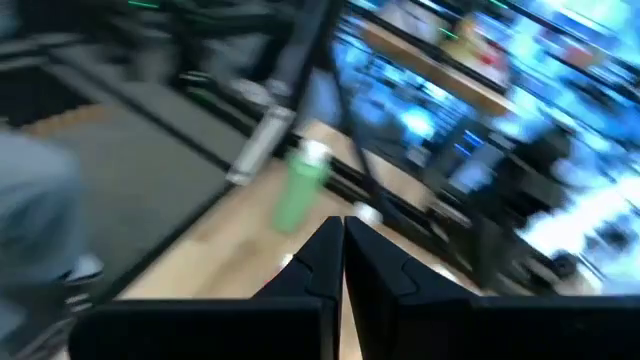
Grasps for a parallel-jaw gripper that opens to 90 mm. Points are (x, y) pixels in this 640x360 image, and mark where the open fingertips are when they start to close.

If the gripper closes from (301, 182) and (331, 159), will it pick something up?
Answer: Yes

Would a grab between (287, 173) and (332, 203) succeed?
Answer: No

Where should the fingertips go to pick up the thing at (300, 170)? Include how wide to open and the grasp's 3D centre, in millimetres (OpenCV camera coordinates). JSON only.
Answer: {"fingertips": [[289, 148], [331, 175]], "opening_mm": 69, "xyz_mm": [-10, -23, 445]}

